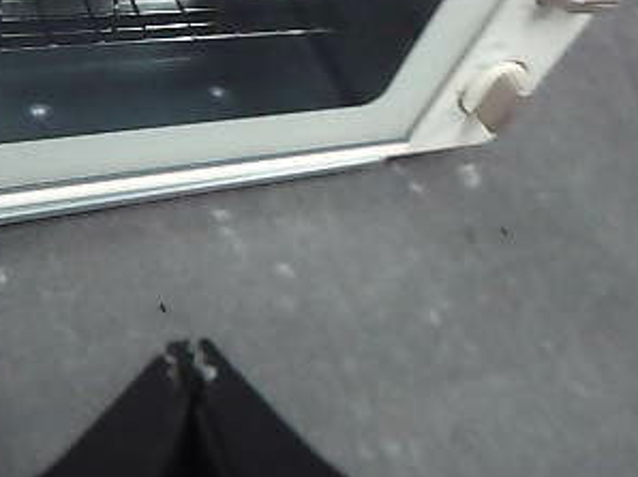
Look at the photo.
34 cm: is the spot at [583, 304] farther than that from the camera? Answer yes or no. Yes.
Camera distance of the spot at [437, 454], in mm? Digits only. 471
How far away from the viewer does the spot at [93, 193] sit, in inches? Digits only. 17.5
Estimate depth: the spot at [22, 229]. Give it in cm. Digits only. 45.3
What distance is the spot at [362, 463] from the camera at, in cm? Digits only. 45.2
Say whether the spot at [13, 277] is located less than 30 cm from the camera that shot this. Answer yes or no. No.
